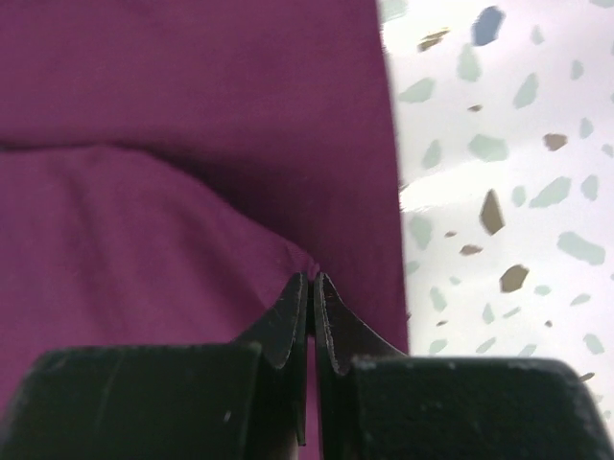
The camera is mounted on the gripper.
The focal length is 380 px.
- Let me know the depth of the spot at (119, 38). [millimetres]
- 172 mm
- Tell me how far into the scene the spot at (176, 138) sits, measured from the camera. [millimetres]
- 188 mm
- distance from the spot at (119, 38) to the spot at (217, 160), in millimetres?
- 69 mm
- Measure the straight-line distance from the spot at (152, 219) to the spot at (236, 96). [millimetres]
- 80 mm
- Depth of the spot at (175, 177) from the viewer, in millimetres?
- 193 mm
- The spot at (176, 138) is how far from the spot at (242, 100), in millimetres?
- 39 mm
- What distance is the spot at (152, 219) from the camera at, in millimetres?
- 203 mm
